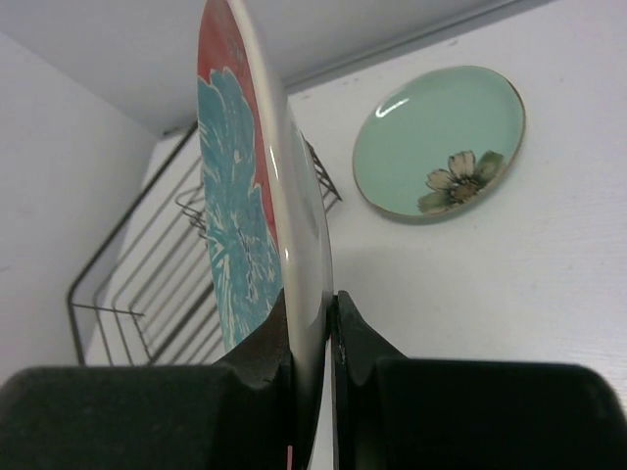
(1) Does the dish rack at pixel [142, 308] appear somewhere other than left of the photo's centre?
Solution: no
(2) Suppose the dish rack at pixel [142, 308] gets nudged to the left in the picture; would it end up more centred?
Solution: no
